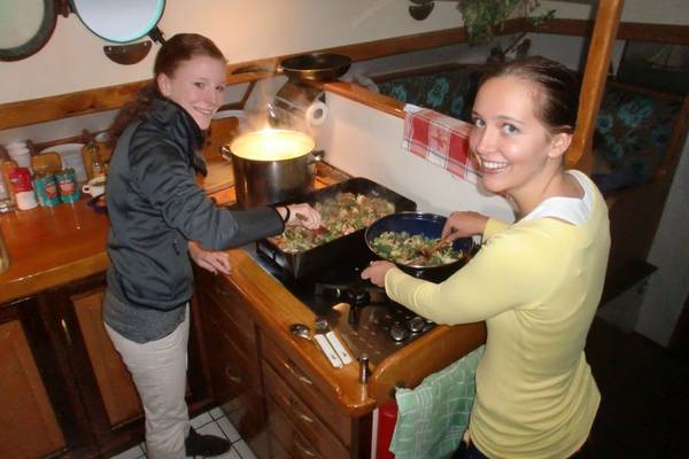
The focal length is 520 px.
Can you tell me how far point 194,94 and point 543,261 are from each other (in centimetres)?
105

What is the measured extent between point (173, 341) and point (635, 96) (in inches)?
109

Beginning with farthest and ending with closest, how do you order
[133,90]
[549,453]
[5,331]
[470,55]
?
[470,55]
[133,90]
[5,331]
[549,453]

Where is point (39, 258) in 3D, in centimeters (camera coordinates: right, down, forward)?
(-110, 11, 187)

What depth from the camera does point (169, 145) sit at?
1.44m

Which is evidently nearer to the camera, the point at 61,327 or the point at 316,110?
the point at 61,327

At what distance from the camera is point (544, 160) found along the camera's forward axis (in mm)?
1085

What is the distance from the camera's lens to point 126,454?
2389 millimetres

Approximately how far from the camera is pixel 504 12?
2.88m

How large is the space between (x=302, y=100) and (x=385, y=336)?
1.28m

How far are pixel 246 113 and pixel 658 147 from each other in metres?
2.24

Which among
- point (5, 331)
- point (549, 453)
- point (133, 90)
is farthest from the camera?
point (133, 90)

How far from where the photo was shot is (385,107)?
209 centimetres

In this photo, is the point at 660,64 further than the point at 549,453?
Yes

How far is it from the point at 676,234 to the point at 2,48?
339 centimetres

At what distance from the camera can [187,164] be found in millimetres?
1529

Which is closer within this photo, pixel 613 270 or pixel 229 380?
pixel 229 380

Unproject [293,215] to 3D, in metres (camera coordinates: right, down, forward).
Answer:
(-0.16, -0.05, 1.66)

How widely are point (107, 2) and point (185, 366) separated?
1.44 metres

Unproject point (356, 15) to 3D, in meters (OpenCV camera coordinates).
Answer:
(0.06, -1.12, 2.72)

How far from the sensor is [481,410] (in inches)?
53.5

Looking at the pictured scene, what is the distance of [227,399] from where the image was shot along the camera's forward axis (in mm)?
2363

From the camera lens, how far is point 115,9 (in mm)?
2070
